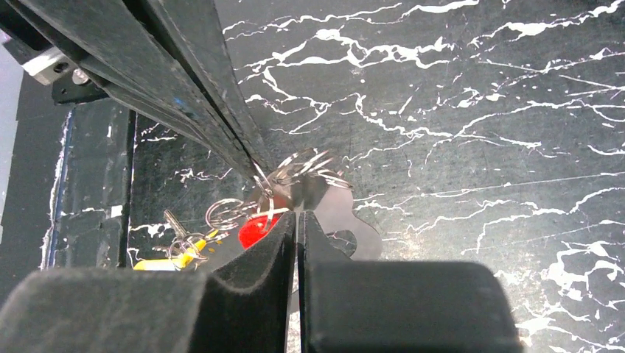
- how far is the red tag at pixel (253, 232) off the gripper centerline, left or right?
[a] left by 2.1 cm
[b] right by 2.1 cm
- a
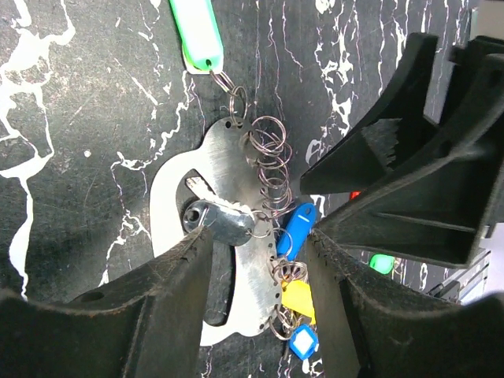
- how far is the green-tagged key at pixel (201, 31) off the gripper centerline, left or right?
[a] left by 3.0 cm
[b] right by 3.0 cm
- a
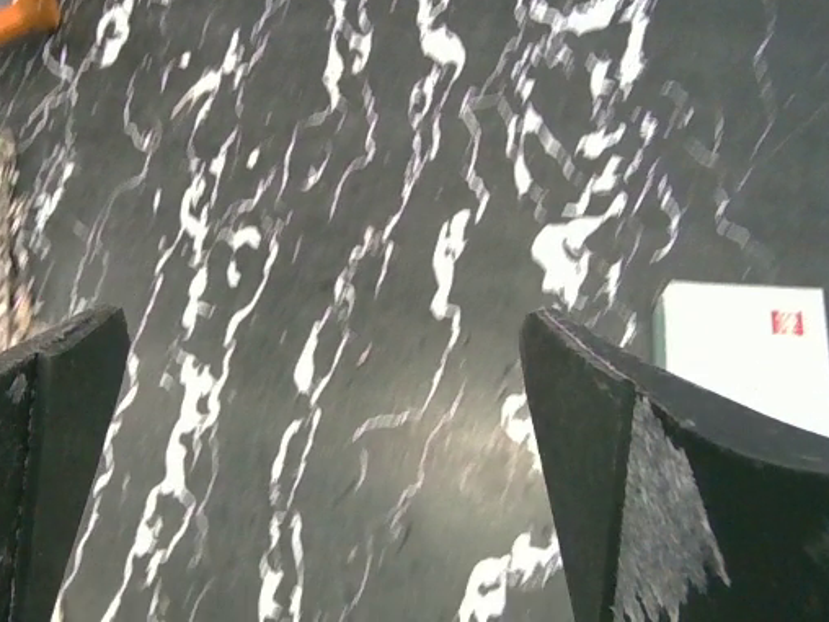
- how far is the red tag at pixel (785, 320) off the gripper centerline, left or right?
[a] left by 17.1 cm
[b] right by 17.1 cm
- b
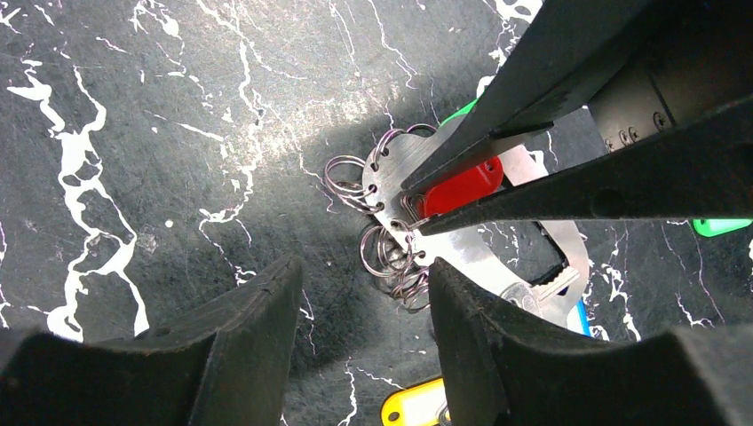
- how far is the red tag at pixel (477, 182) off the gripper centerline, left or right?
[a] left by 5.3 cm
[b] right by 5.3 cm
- b
